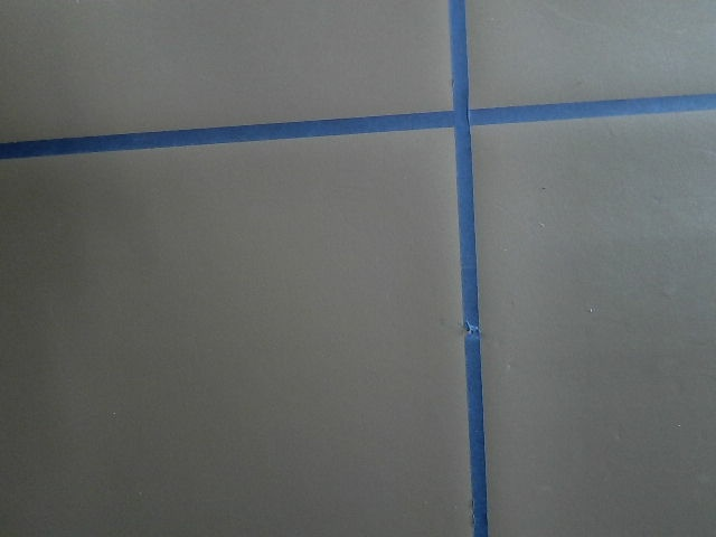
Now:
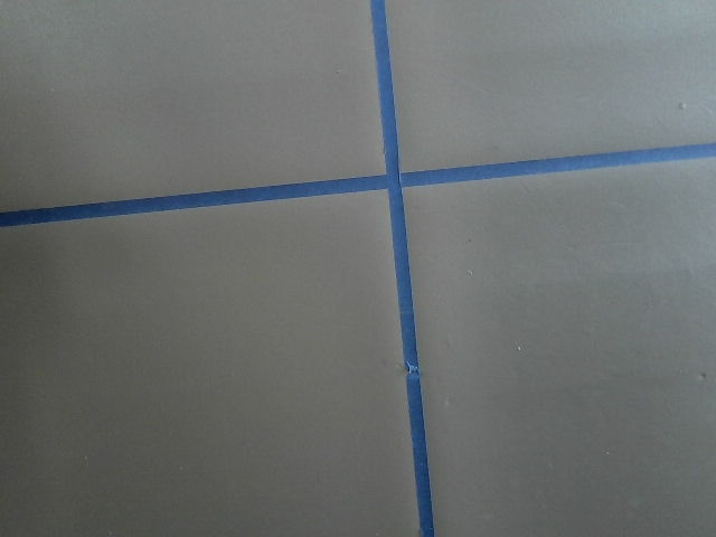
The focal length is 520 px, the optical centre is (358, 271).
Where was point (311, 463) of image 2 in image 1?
[358, 426]
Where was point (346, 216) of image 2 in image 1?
[406, 157]
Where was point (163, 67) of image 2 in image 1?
out of view
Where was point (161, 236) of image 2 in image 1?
[199, 173]
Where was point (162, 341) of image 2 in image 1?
[199, 290]
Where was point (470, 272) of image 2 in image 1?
[542, 224]
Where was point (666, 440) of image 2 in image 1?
out of view
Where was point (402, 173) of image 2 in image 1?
[471, 110]
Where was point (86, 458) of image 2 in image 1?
[115, 413]
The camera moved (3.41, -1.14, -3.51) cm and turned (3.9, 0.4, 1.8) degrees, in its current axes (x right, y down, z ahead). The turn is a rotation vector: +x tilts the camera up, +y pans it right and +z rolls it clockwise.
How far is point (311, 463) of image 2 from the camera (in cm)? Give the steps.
In image 1: (358, 426)
Lens distortion: small
Corrected for the turn = (358, 426) rotated by (-3.9, -0.4, -1.8) degrees = (360, 465)
Disparity in x = 360 − 311 = 49 px
Pixels from centre = 360 − 358 = 2 px
Depth = (focal length × move right − pixels from centre × move ahead) ÷ disparity = (520 × 3.41 − 2 × (-3.51)) ÷ 49 = (1773.2 − (-7.02)) ÷ 49 = 1780.22 ÷ 49 = 36.3 cm
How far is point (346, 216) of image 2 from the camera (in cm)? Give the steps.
In image 1: (406, 157)
Lens distortion: small
Corrected for the turn = (406, 157) rotated by (-3.9, -0.4, -1.8) degrees = (399, 192)
Disparity in x = 399 − 346 = 53 px
Pixels from centre = 399 − 358 = 41 px
Depth = (focal length × move right − pixels from centre × move ahead) ÷ disparity = (520 × 3.41 − 41 × (-3.51)) ÷ 53 = (1773.2 − (-143.91)) ÷ 53 = 1917.11 ÷ 53 = 36.2 cm
